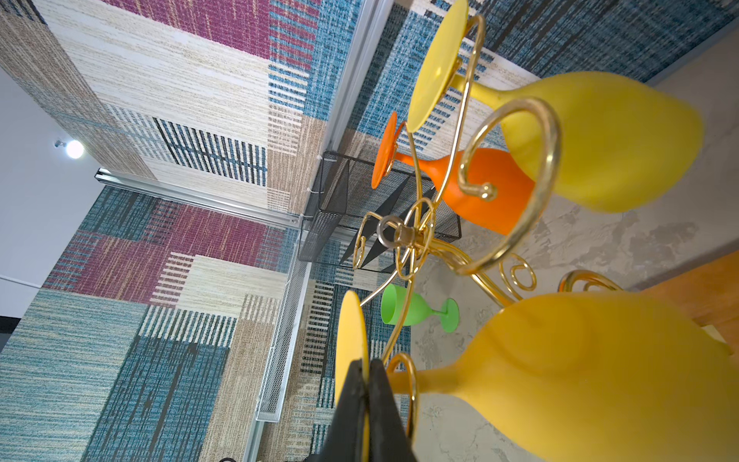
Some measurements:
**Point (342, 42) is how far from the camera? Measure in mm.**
I'd say 372 millimetres.

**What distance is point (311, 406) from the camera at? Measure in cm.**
Maybe 70.7 centimetres.

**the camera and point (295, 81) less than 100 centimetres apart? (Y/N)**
Y

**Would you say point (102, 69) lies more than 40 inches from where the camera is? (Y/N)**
N

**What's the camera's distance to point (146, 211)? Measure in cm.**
Estimated at 73.3 centimetres.

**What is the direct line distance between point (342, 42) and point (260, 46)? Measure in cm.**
roughly 12.2 centimetres

